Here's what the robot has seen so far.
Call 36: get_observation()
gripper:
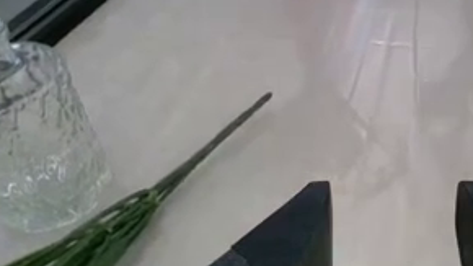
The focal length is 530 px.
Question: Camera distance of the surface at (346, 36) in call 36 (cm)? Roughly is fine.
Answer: Approximately 41 centimetres

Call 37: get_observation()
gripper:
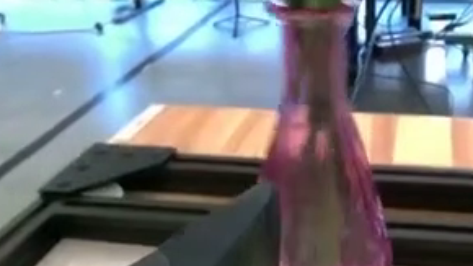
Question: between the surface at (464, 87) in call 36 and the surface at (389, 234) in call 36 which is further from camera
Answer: The surface at (464, 87) in call 36

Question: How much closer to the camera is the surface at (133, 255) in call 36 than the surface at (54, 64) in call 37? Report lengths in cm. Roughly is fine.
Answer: 314 centimetres

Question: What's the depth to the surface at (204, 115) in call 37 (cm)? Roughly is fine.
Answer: Approximately 43 centimetres

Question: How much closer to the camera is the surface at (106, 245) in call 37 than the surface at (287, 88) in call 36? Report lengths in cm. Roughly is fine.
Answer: 7 centimetres

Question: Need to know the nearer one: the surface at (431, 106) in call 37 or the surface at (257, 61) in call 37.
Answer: The surface at (431, 106) in call 37

